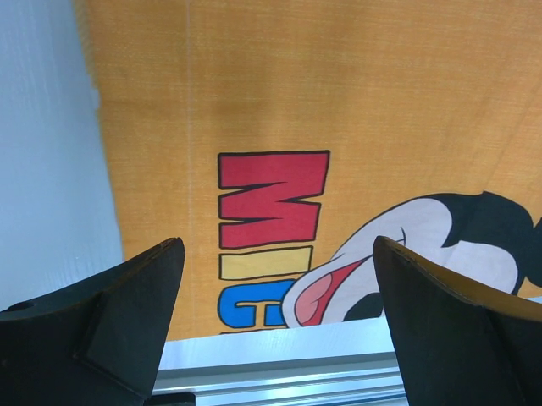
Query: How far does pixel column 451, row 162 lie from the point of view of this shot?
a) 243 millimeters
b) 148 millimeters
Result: a
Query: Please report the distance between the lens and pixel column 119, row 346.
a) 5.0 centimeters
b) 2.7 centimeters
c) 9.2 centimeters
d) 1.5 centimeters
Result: c
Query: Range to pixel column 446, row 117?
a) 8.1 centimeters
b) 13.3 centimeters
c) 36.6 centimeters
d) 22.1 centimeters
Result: d
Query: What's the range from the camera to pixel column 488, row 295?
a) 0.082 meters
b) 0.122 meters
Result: a
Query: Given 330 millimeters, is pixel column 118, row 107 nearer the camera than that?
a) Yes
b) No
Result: a
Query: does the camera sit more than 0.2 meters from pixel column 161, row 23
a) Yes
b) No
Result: b
